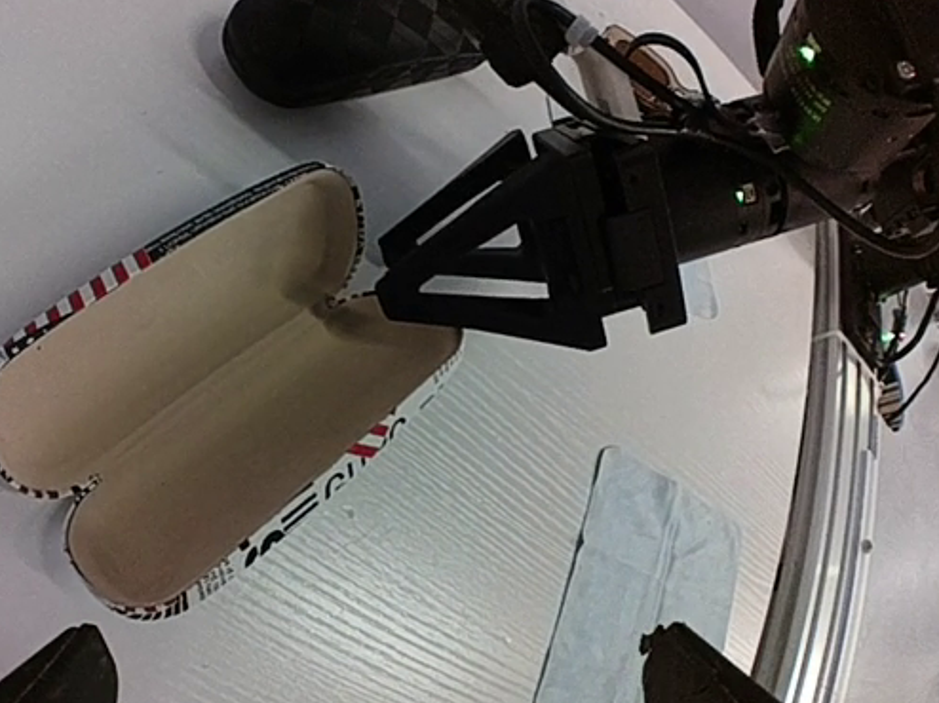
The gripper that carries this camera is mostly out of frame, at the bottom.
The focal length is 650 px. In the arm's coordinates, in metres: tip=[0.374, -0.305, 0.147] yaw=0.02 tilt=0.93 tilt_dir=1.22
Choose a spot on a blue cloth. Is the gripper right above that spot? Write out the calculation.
Blue cloth: pixel (656, 555)
Where the gripper would land: (205, 628)
Gap right in the picture ≈ 0.230 m
Gap up in the picture ≈ 0.027 m
Picture right, in the arm's axes = (cos(yaw), sin(yaw)) = (cos(0.02), sin(0.02)) = (1.000, 0.020)
Picture up, in the arm's axes = (-sin(yaw), cos(yaw)) = (-0.020, 1.000)
Move = gap right × picture right + gap up × picture up = 0.230 × (1.000, 0.020) + 0.027 × (-0.020, 1.000) = (0.229, 0.032) m
Target = tip + move = (0.374, -0.305) + (0.229, 0.032) = (0.603, -0.273) m
Length of the move = √(0.229² + 0.032²) = 0.231 m
Lined up (within 0.02 m)? 0.231 ≥ 0.02, so no
